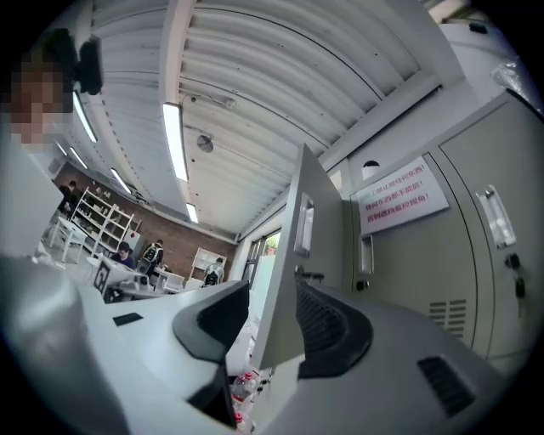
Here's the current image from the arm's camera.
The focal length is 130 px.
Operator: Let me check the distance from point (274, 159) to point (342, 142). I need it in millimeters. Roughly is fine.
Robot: Best guess: 833 millimetres.
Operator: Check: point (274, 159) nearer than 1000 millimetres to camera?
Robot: no
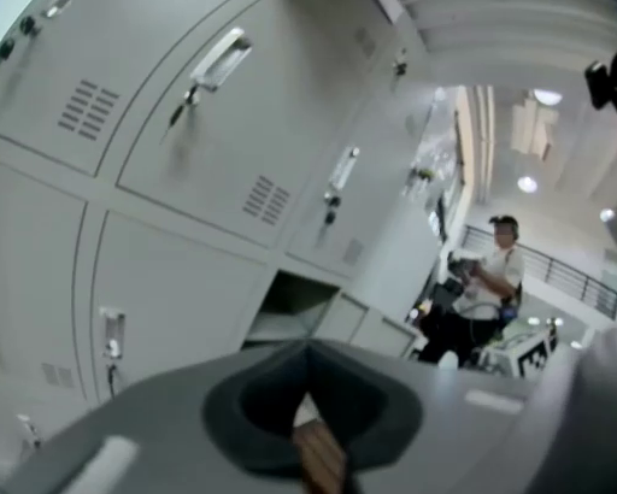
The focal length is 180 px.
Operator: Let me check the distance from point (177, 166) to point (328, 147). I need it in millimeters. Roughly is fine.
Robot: Best guess: 266 millimetres.
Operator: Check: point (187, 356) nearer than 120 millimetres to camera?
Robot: no
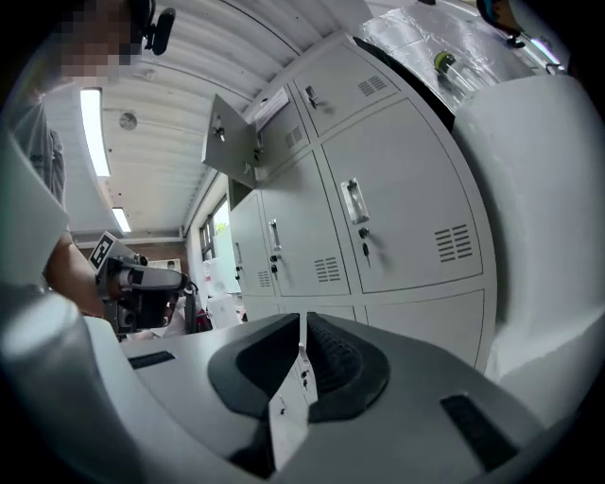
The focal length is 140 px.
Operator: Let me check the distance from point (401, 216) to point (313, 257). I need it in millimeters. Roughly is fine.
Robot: Best guess: 244 millimetres.
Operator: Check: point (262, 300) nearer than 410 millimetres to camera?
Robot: no
